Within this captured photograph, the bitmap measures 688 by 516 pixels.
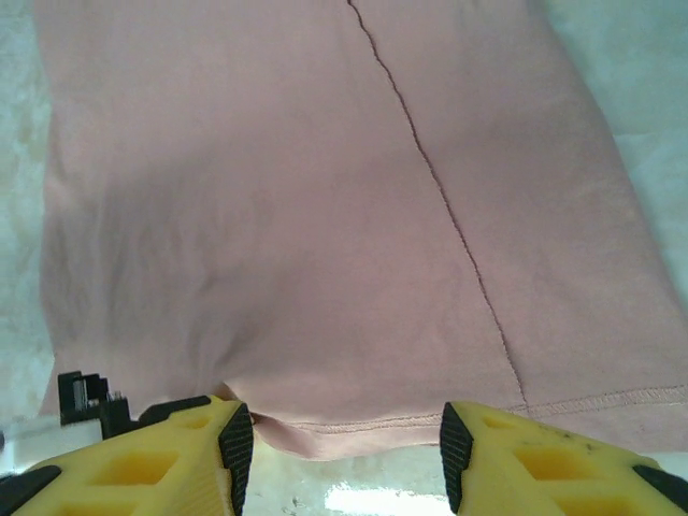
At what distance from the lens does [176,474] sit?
0.062m

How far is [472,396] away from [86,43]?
0.465m

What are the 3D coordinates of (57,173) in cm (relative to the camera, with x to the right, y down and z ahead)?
(-29.0, -9.0, 42.3)

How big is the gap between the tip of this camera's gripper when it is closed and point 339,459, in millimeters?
173

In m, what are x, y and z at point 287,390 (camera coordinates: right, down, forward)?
(-0.035, 0.080, 0.265)

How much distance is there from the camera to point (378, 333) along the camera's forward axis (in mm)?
229

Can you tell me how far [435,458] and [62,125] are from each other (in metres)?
0.458

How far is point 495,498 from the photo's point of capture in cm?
6.4

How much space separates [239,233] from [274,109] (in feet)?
0.288

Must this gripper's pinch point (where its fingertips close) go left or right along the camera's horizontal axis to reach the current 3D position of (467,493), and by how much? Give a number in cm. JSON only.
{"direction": "right", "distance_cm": 2.2}

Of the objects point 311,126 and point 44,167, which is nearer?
point 311,126

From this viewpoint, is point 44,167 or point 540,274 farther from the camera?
point 44,167

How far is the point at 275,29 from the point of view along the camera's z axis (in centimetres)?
28.6

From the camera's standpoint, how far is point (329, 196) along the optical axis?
257 millimetres

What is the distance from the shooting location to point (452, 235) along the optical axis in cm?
21.6

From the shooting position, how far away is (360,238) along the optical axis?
9.60 inches

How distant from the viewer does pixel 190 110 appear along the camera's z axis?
32.6 cm

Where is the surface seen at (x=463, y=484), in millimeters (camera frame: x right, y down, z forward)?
(22, 41, 78)

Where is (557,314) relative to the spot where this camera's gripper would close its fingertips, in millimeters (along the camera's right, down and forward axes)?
(97, -12, 99)

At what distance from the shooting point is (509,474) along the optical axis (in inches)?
2.41

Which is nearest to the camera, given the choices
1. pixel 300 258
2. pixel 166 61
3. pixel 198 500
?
pixel 198 500

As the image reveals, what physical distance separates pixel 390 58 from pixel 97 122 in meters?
0.297

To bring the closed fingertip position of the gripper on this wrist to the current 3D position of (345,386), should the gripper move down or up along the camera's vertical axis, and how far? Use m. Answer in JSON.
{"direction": "down", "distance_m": 0.036}

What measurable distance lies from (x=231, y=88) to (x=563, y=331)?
0.871 feet

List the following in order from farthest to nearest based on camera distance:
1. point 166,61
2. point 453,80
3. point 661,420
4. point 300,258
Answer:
point 166,61 → point 300,258 → point 453,80 → point 661,420

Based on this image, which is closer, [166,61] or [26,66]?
[166,61]

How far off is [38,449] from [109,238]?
214 mm
